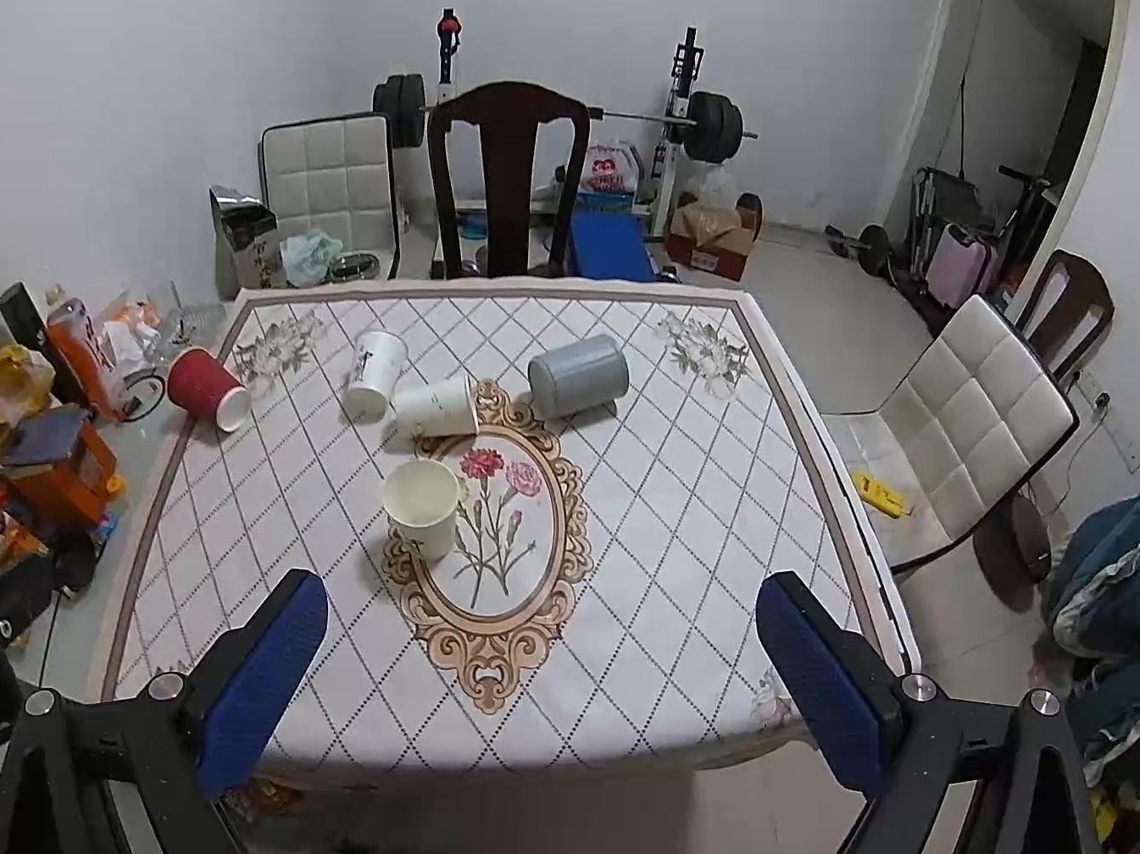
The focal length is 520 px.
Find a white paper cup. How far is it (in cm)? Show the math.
Pixel: (422, 509)
Endpoints: (415, 542), (423, 460)
Apparent size = sqrt((423 - 415)**2 + (542 - 460)**2) = 82 px
Actual size ~ 7.9 cm
Depth = focal length * actual size / apparent size = 520 * 7.9 / 82 = 50.1 cm
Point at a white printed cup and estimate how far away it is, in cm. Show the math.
Pixel: (373, 376)
Endpoints: (359, 425), (386, 332)
Apparent size = sqrt((386 - 359)**2 + (425 - 332)**2) = 97 px
Actual size ~ 12.3 cm
Depth = focal length * actual size / apparent size = 520 * 12.3 / 97 = 65.9 cm
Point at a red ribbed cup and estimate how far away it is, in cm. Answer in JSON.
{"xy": [206, 386], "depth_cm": 56.8}
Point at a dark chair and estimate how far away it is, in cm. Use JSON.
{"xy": [507, 181], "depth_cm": 130.0}
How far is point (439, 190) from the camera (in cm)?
128.1
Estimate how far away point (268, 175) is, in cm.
130.2
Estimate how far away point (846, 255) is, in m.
2.699
